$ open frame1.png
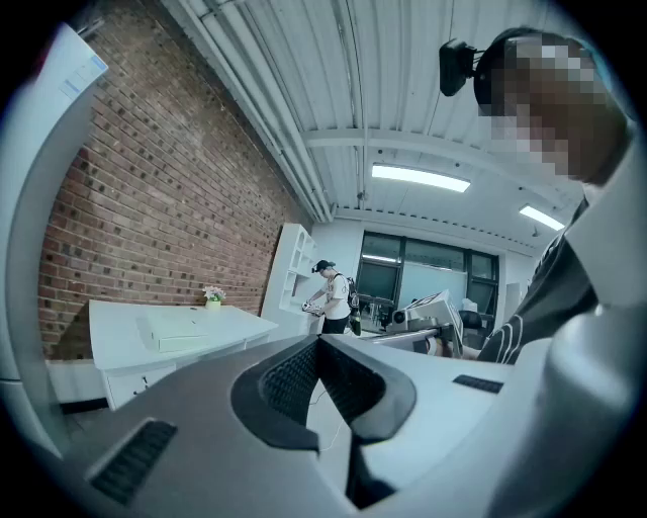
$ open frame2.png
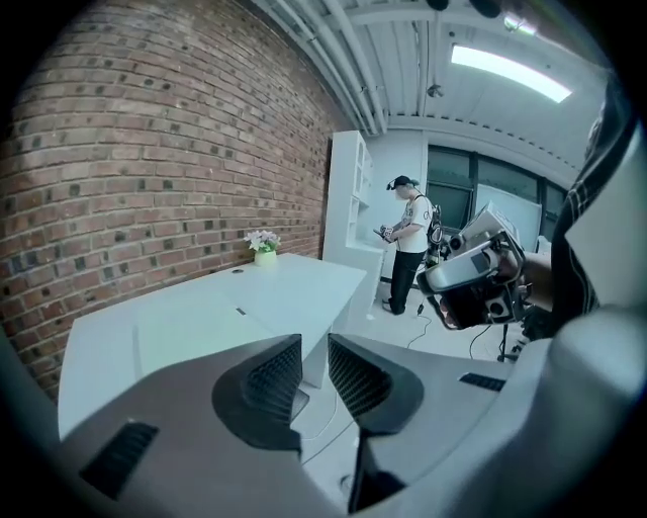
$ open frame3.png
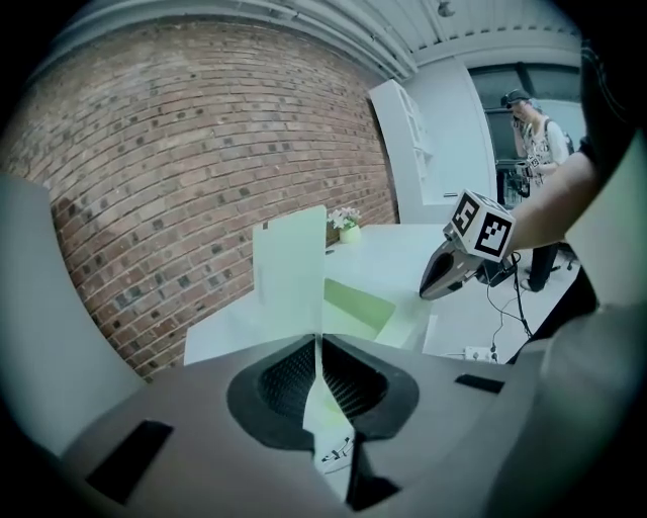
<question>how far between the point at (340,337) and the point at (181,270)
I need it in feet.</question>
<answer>2.2</answer>
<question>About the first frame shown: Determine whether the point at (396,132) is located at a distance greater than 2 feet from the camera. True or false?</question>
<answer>True</answer>
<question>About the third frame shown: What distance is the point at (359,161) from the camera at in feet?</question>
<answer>3.4</answer>
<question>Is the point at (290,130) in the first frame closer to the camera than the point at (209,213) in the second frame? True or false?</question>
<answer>False</answer>
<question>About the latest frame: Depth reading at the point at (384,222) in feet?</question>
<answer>4.4</answer>
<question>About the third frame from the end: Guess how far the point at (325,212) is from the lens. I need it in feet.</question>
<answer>9.7</answer>
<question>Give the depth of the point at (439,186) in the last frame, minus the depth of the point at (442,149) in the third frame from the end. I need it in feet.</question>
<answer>1.6</answer>
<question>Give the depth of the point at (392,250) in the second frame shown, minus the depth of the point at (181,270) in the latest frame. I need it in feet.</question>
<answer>6.1</answer>
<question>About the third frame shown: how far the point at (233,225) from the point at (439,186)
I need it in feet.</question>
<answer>7.8</answer>
